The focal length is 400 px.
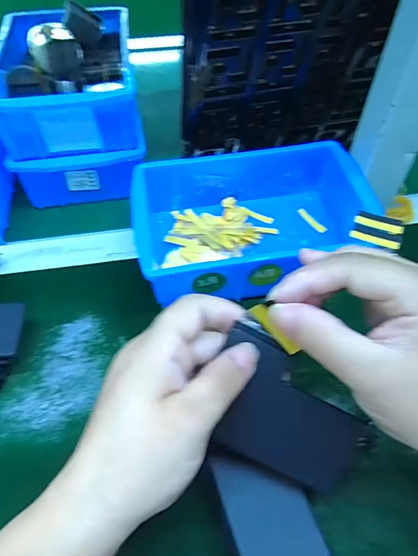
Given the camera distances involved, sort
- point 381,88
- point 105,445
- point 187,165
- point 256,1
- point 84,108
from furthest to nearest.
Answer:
point 187,165 > point 84,108 > point 381,88 > point 256,1 > point 105,445

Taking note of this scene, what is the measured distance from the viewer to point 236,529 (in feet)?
0.72

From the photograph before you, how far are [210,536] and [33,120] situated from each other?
0.36 meters

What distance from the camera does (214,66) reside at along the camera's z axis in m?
0.33

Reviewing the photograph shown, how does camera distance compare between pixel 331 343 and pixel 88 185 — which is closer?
pixel 331 343

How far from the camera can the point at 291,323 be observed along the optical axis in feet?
0.62

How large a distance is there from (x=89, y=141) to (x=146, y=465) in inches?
12.48

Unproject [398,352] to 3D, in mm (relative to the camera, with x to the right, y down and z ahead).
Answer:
(79, 31, 167)

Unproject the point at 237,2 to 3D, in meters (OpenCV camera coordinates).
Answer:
(0.020, -0.191, 0.278)

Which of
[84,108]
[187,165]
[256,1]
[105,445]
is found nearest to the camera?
[105,445]

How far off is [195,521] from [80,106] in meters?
0.34

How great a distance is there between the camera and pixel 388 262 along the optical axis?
175mm

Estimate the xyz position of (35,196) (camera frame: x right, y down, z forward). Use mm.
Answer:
(-183, -86, 422)

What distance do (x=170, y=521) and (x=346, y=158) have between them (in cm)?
32.6

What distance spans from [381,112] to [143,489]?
12.27 inches

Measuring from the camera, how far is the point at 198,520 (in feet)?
0.82

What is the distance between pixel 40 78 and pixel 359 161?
32.0cm

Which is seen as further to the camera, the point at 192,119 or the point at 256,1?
the point at 192,119

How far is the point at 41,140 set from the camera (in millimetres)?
375

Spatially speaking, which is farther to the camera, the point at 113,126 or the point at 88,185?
the point at 88,185

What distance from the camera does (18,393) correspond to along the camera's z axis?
0.30 m

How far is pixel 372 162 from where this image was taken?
0.35m

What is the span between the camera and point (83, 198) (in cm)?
43.2
